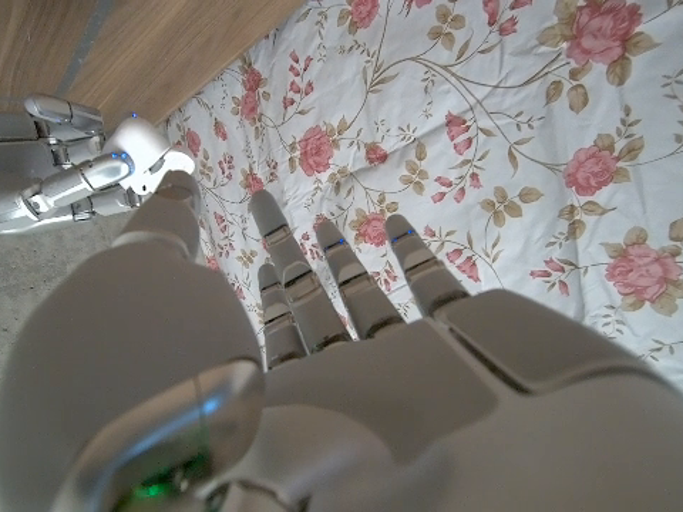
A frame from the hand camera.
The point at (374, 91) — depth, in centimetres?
Close to 51.5 centimetres.
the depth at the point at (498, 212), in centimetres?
47.2 centimetres or so.
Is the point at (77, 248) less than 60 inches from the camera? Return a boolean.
true
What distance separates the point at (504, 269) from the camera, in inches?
Looks like 19.2 inches.
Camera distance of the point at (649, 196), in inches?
About 15.3 inches.
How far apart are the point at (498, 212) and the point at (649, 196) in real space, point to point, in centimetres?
Best guess: 13.6 centimetres.
